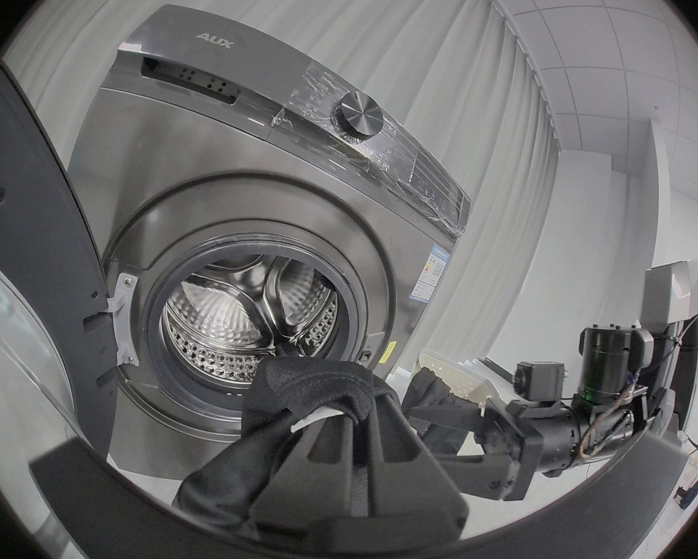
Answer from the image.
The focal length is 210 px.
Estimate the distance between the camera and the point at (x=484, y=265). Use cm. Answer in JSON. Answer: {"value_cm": 125.2}
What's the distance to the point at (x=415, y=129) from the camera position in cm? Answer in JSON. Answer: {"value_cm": 67.9}
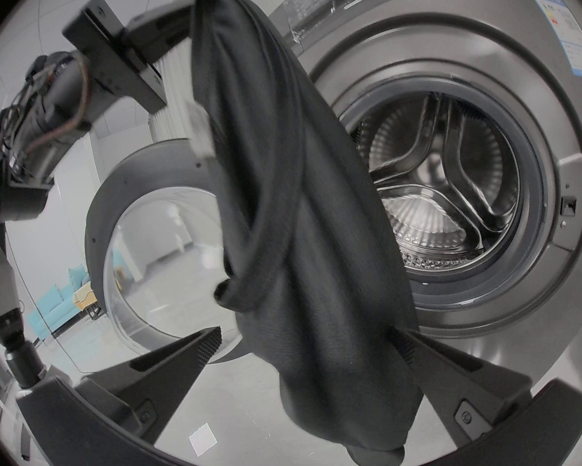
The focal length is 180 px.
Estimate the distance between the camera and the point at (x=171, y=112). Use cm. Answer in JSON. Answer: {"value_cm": 172.9}
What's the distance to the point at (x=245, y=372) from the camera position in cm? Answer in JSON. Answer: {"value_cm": 54.8}
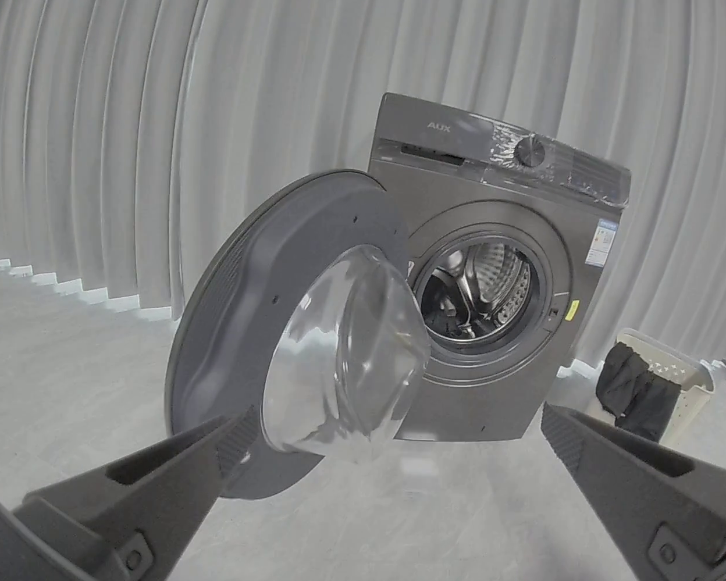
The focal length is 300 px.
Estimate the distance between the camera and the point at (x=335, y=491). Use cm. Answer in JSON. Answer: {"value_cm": 65.8}
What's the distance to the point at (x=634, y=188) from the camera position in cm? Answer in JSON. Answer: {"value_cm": 85.5}
